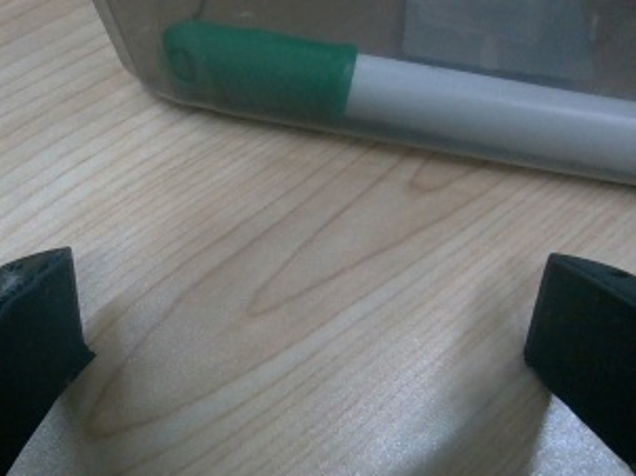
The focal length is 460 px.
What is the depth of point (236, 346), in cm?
10.0
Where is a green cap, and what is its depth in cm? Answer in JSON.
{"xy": [262, 72], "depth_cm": 10.2}
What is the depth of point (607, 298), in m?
0.071
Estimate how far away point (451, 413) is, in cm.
9.5
